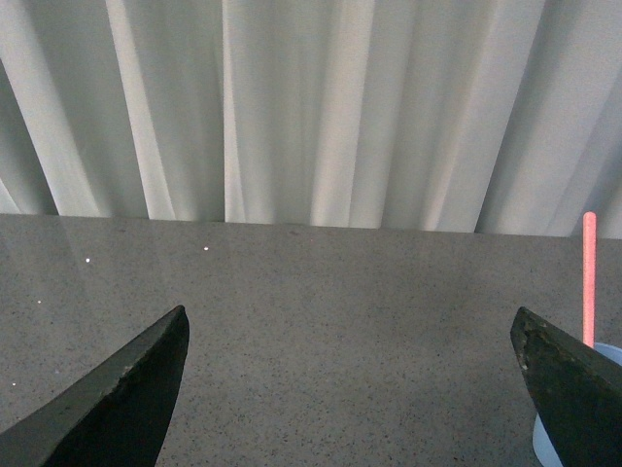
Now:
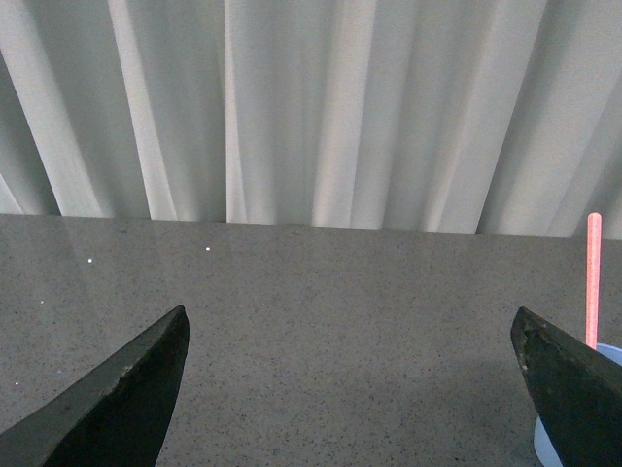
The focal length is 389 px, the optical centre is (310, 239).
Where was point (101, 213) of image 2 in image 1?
[99, 213]
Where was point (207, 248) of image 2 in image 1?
[205, 248]
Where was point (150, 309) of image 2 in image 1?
[148, 309]
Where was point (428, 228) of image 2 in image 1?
[426, 227]
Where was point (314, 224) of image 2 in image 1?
[312, 223]
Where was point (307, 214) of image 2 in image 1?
[306, 213]
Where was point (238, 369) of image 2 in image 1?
[236, 369]
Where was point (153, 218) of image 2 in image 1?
[151, 218]
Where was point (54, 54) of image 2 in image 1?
[52, 54]
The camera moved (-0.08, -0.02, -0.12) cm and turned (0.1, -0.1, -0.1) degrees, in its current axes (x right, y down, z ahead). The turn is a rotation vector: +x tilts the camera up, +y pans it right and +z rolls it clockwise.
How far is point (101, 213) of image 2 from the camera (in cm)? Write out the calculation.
Same point in image 1: (99, 213)
Lens distortion: small
Without the rotation = (99, 213) rotated by (-0.1, 0.1, 0.1) degrees = (100, 213)
Parallax in x = 100 - 101 = -1 px, too small to triangulate
Depth: about 67.9 cm
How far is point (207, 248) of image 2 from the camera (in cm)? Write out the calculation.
Same point in image 1: (205, 248)
Lens distortion: small
Without the rotation = (205, 248) rotated by (-0.1, 0.1, 0.1) degrees = (206, 248)
Parallax in x = 206 - 207 = -1 px, too small to triangulate
Depth: about 61.1 cm
